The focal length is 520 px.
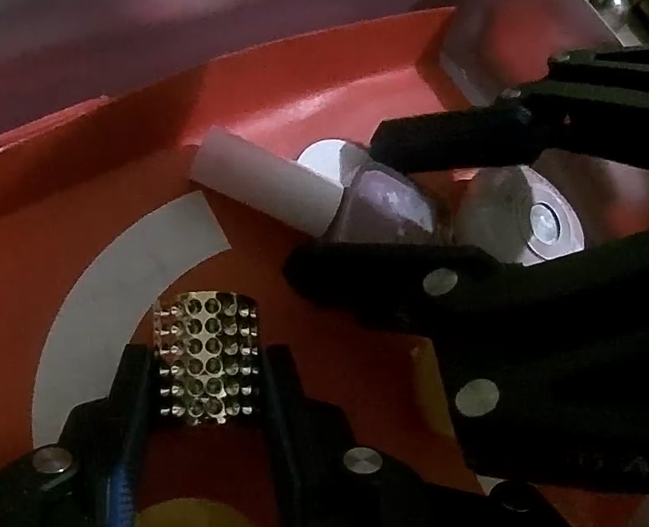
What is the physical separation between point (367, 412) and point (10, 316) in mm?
102

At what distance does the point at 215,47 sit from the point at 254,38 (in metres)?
0.01

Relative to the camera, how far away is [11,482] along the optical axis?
6.4cm

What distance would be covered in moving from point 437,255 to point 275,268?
58 mm

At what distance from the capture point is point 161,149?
0.14 meters

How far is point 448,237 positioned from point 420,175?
0.093 ft

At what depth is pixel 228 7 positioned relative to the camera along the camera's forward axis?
12.3cm

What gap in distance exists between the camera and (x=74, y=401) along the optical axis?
11.5 centimetres

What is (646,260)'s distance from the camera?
3.13 inches

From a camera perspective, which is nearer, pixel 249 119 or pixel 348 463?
pixel 348 463

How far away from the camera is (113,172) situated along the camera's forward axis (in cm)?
13.7

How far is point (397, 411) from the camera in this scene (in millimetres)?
150

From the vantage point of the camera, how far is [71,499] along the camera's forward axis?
0.224ft

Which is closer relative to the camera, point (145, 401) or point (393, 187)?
point (145, 401)

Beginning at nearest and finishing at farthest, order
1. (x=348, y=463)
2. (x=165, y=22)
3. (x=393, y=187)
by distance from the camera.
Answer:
(x=348, y=463)
(x=165, y=22)
(x=393, y=187)

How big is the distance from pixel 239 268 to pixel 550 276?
0.09m

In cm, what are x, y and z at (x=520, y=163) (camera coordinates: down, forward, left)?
(-2.8, 14.5, -6.0)

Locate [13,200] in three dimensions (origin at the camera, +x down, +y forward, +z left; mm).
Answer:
(-16, 118, 81)

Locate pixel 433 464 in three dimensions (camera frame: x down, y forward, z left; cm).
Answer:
(6.1, 15.0, -3.6)

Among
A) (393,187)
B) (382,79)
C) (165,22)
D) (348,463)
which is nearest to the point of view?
(348,463)

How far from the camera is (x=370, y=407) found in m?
0.15

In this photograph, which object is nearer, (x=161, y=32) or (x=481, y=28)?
(x=161, y=32)
